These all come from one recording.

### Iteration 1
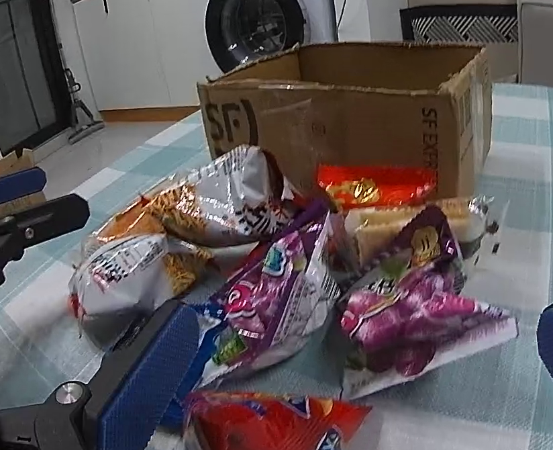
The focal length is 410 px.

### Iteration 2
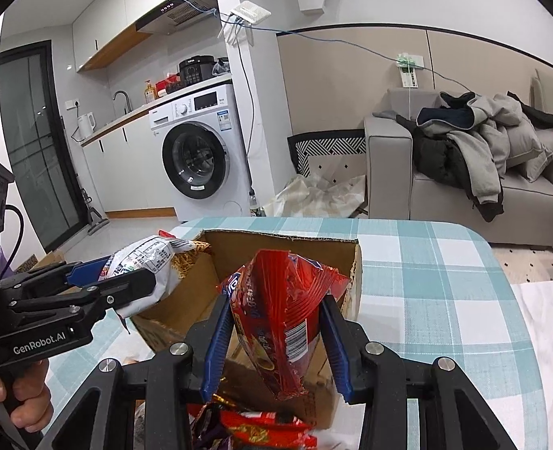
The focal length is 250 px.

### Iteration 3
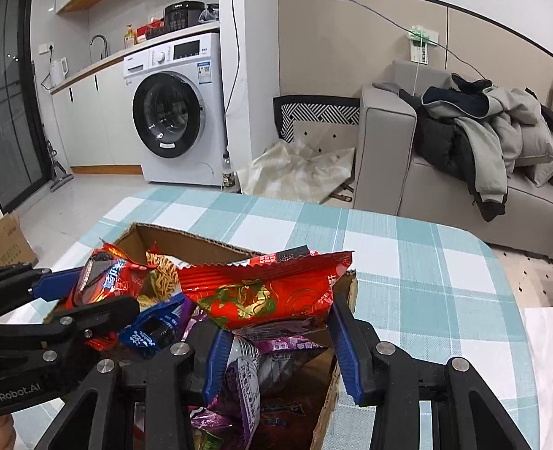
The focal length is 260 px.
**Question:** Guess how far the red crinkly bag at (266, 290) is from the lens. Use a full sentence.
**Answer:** The z-distance from the camera to the red crinkly bag at (266, 290) is 3.5 inches.

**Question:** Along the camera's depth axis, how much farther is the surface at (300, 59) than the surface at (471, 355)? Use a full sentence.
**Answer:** Relative to the camera, the surface at (300, 59) is deeper than the surface at (471, 355) by 60.7 inches.

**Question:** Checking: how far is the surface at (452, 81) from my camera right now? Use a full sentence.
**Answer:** The distance from the camera to the surface at (452, 81) is 51.6 inches.

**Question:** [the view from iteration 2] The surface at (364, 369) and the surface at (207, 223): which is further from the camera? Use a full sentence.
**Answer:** Of the pair the surface at (364, 369) and the surface at (207, 223), the one farther out is the surface at (207, 223).

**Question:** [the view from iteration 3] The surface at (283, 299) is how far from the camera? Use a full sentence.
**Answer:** The distance from the camera to the surface at (283, 299) comes out to 3.5 inches.

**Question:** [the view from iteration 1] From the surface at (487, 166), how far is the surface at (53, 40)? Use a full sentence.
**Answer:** The vector from the surface at (487, 166) to the surface at (53, 40) has a length of 124.9 inches.

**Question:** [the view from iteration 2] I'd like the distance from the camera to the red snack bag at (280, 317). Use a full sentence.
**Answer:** The distance from the camera to the red snack bag at (280, 317) comes out to 3.4 inches.

